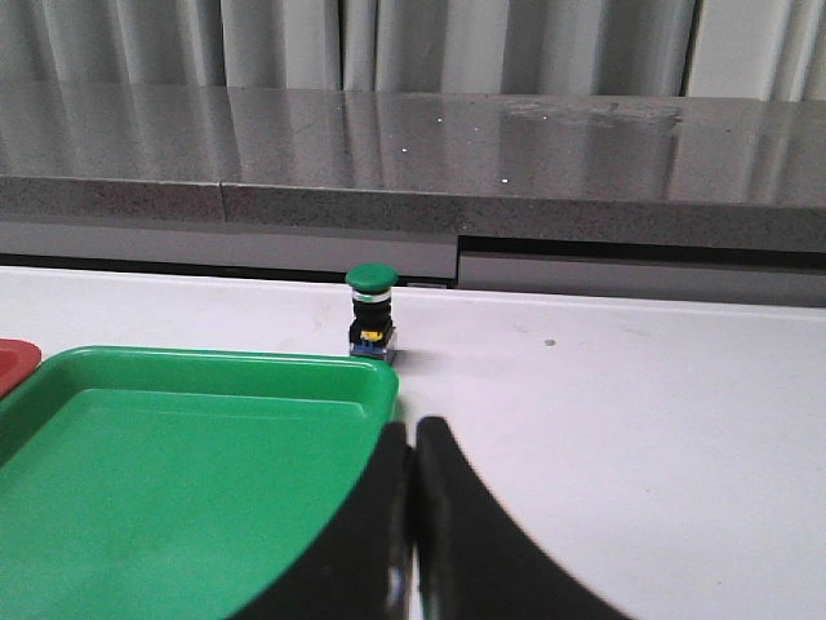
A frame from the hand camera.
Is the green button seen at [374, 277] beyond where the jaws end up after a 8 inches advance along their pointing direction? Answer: yes
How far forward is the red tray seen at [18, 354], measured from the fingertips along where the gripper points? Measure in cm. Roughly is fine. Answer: around 30 centimetres
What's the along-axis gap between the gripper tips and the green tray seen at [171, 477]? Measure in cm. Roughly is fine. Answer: around 22 centimetres
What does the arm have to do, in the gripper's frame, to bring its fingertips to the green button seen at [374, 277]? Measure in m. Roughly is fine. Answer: 0.03 metres left / 0.08 metres down / 0.33 metres forward
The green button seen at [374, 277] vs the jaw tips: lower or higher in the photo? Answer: higher
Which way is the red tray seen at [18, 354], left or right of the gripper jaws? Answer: left
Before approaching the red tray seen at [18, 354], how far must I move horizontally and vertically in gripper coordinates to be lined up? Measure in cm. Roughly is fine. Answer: 27 centimetres left / 12 centimetres down
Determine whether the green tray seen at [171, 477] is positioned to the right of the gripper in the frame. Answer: no
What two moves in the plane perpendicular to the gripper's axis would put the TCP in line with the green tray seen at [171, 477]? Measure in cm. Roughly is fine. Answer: 14 centimetres left / 16 centimetres down
